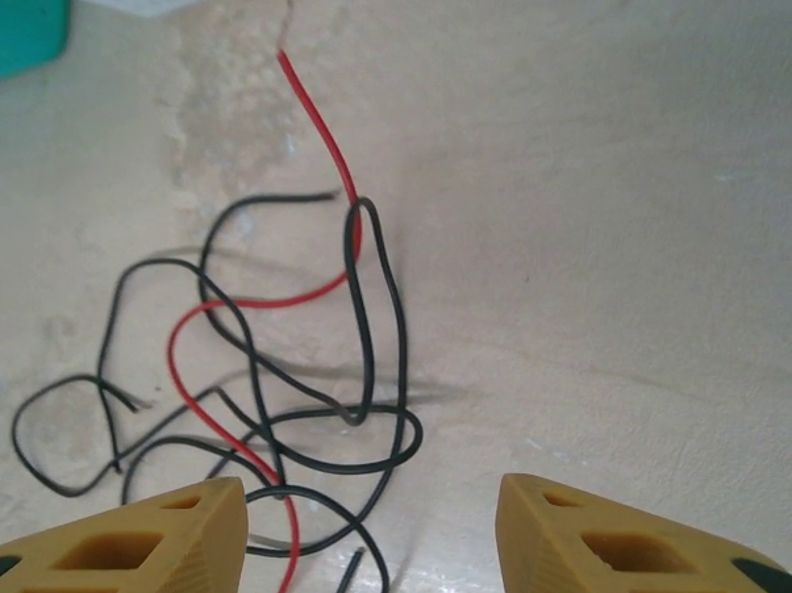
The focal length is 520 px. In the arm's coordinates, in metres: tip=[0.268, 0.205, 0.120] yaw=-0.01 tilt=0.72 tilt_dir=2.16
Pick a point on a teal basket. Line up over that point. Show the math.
Teal basket: pixel (3, 26)
Going straight down, the gripper lands at: (505, 433)
Error right in the image ≈ -0.257 m
Error up in the image ≈ 0.211 m
Image right, in the arm's axes = (cos(yaw), sin(yaw)) = (cos(-0.01), sin(-0.01)) = (1.000, -0.010)
Image up, in the arm's axes = (-sin(yaw), cos(yaw)) = (0.010, 1.000)
Move = error right × image right + error up × image up = -0.257 × (1.000, -0.010) + 0.211 × (0.010, 1.000) = (-0.255, 0.214) m
Goal = tip + move = (0.268, 0.205) + (-0.255, 0.214) = (0.013, 0.419) m
Length of the move = √((-0.255)² + 0.214²) = 0.333 m
Already lined up (within 0.02 m)? 0.333 ≥ 0.02, so no
